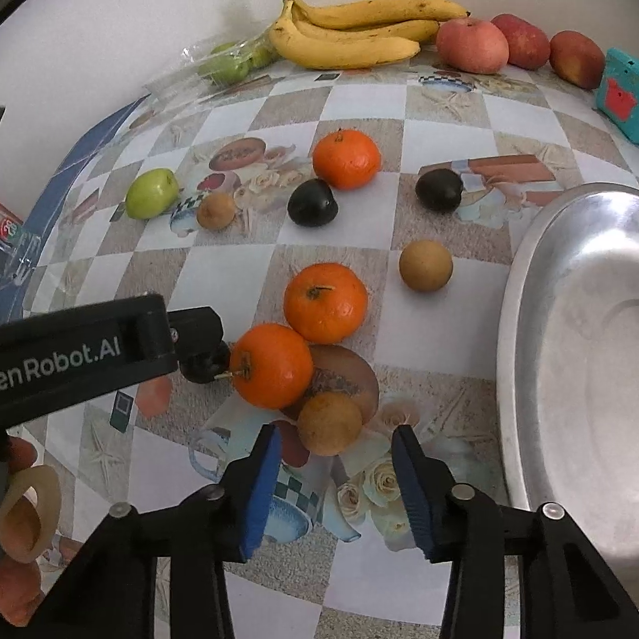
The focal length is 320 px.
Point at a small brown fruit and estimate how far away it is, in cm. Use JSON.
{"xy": [329, 422], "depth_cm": 12.2}
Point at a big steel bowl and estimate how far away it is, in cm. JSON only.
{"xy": [586, 286], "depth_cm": 12.8}
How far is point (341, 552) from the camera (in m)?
0.124
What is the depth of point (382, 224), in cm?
16.4
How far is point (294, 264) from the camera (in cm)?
16.9
